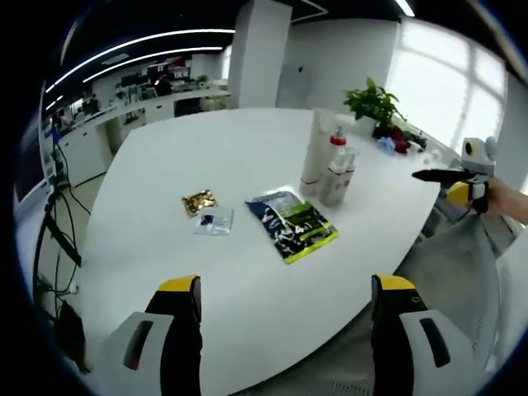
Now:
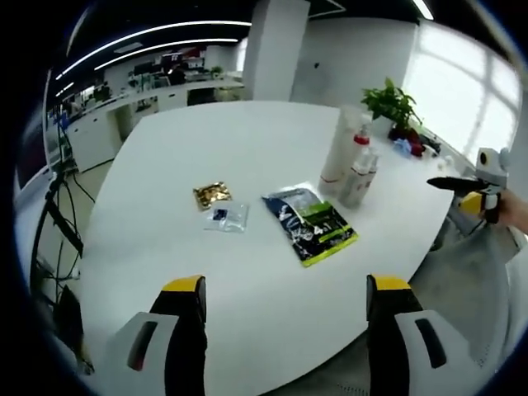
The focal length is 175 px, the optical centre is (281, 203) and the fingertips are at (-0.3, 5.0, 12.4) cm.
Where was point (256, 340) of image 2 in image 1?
[246, 337]
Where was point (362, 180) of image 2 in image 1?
[340, 179]
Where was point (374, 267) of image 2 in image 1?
[358, 262]
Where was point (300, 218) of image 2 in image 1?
[282, 219]
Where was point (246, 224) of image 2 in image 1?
[231, 227]
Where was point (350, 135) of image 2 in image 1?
[325, 137]
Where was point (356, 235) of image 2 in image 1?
[337, 232]
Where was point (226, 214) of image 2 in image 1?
[213, 219]
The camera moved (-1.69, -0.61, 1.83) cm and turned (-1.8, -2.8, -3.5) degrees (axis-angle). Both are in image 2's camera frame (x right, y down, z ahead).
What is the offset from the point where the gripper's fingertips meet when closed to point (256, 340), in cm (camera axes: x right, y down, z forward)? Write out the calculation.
Same point in image 1: (246, 337)
Lens distortion: too large to triangulate
Depth ~ 14.9 cm
Right of the camera ~ -2.8 cm
Down from the camera ~ 15.2 cm
Offset = (right, down, depth) - fingertips = (-2.8, 15.2, 14.9) - (-0.3, 5.0, 12.4) = (-2.5, 10.2, 2.5) cm
Is that point where the fingertips would close? no
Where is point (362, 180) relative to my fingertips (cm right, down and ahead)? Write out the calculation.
Same point in image 1: (340, 179)
Lens distortion: too large to triangulate
Depth ~ 29.4 cm
Right of the camera ~ 14.8 cm
Down from the camera ~ -4.2 cm
Offset = (right, down, depth) - fingertips = (14.8, -4.2, 29.4) - (-0.3, 5.0, 12.4) = (15.1, -9.2, 17.0) cm
Is that point where the fingertips would close? no
